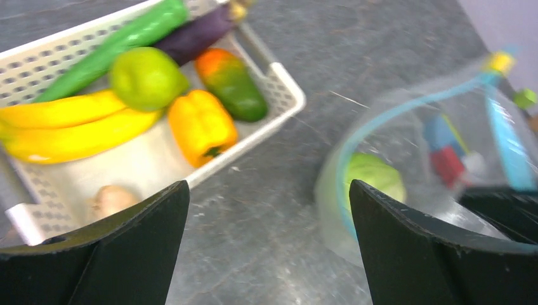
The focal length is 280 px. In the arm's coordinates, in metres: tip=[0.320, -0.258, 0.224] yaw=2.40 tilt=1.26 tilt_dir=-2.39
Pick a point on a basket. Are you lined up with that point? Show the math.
Basket: at (144, 164)
Where the gripper would land if lowered straight down: (233, 228)
Gap right in the image ≈ -0.112 m
Gap up in the image ≈ 0.074 m
Image right, in the arm's axes = (cos(yaw), sin(yaw)) = (cos(2.40), sin(2.40)) = (-0.737, 0.675)
Image up, in the arm's axes = (-sin(yaw), cos(yaw)) = (-0.675, -0.737)
Move = gap right × image right + gap up × image up = -0.112 × (-0.737, 0.675) + 0.074 × (-0.675, -0.737) = (0.033, -0.130) m
New position = tip + move = (0.320, -0.258) + (0.033, -0.130) = (0.353, -0.388) m
Distance to move = √(0.033² + (-0.130)²) = 0.134 m
Lined up (within 0.02 m)? 0.134 ≥ 0.02, so no
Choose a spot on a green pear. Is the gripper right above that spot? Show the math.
Green pear: at (148, 79)
Where the gripper would land if lowered straight down: (233, 228)
Gap right in the image ≈ -0.100 m
Gap up in the image ≈ 0.134 m
Image right, in the arm's axes = (cos(yaw), sin(yaw)) = (cos(2.40), sin(2.40)) = (-0.737, 0.675)
Image up, in the arm's axes = (-sin(yaw), cos(yaw)) = (-0.675, -0.737)
Move = gap right × image right + gap up × image up = -0.100 × (-0.737, 0.675) + 0.134 × (-0.675, -0.737) = (-0.017, -0.166) m
New position = tip + move = (0.320, -0.258) + (-0.017, -0.166) = (0.303, -0.424) m
Distance to move = √((-0.017)² + (-0.166)²) = 0.167 m
Lined up (within 0.02 m)? 0.167 ≥ 0.02, so no
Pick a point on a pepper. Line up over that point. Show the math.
Pepper: at (200, 122)
Where the gripper would land if lowered straight down: (233, 228)
Gap right in the image ≈ -0.046 m
Gap up in the image ≈ 0.103 m
Image right, in the arm's axes = (cos(yaw), sin(yaw)) = (cos(2.40), sin(2.40)) = (-0.737, 0.675)
Image up, in the arm's axes = (-sin(yaw), cos(yaw)) = (-0.675, -0.737)
Move = gap right × image right + gap up × image up = -0.046 × (-0.737, 0.675) + 0.103 × (-0.675, -0.737) = (-0.036, -0.107) m
New position = tip + move = (0.320, -0.258) + (-0.036, -0.107) = (0.284, -0.365) m
Distance to move = √((-0.036)² + (-0.107)²) = 0.113 m
Lined up already (within 0.02 m)? 0.113 ≥ 0.02, so no
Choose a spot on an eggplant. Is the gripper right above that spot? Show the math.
Eggplant: at (191, 39)
Where the gripper would land if lowered straight down: (233, 228)
Gap right in the image ≈ -0.067 m
Gap up in the image ≈ 0.206 m
Image right, in the arm's axes = (cos(yaw), sin(yaw)) = (cos(2.40), sin(2.40)) = (-0.737, 0.675)
Image up, in the arm's axes = (-sin(yaw), cos(yaw)) = (-0.675, -0.737)
Move = gap right × image right + gap up × image up = -0.067 × (-0.737, 0.675) + 0.206 × (-0.675, -0.737) = (-0.090, -0.197) m
New position = tip + move = (0.320, -0.258) + (-0.090, -0.197) = (0.230, -0.455) m
Distance to move = √((-0.090)² + (-0.197)²) = 0.217 m
Lined up (within 0.02 m)? 0.217 ≥ 0.02, so no
